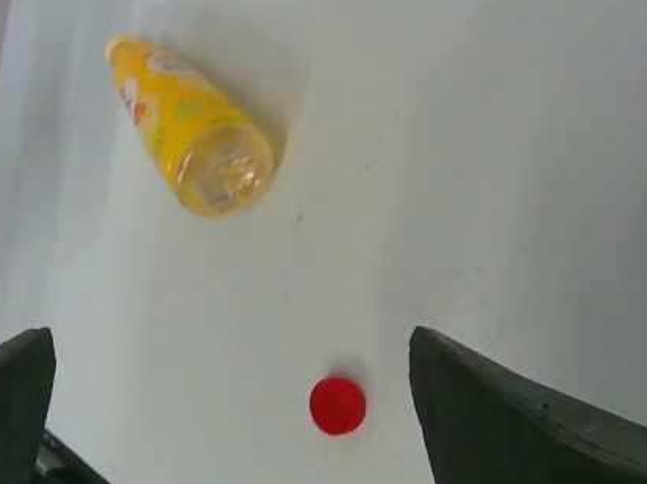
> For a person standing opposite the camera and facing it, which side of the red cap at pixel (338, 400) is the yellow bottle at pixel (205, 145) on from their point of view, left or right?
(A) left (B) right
B
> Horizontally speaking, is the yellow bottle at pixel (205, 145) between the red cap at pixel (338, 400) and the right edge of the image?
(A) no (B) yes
A
